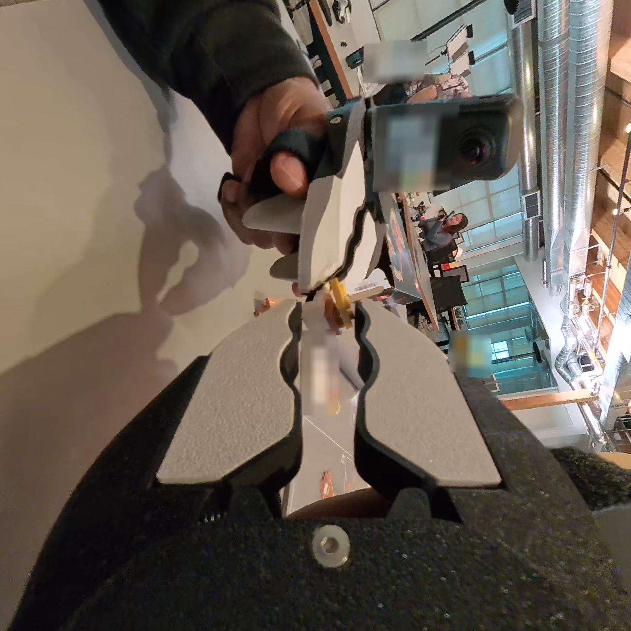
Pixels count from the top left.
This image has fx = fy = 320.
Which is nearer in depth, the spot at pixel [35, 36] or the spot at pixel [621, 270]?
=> the spot at pixel [35, 36]
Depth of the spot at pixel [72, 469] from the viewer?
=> about 14.0cm
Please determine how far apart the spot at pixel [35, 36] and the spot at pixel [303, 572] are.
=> about 27.4cm
